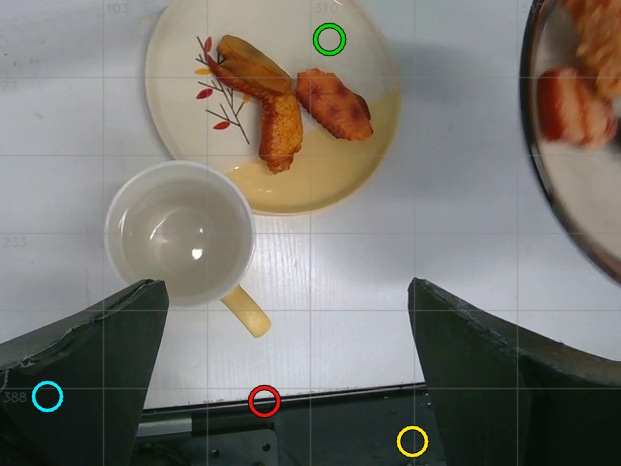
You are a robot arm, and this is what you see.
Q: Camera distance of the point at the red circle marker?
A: 13.2 inches
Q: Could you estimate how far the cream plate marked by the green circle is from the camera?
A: 14.1 inches
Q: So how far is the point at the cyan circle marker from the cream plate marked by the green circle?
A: 13.8 inches
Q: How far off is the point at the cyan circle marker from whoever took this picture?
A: 3.0 inches
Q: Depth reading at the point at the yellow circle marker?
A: 14.6 inches
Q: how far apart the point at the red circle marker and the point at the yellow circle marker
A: 5.5 inches
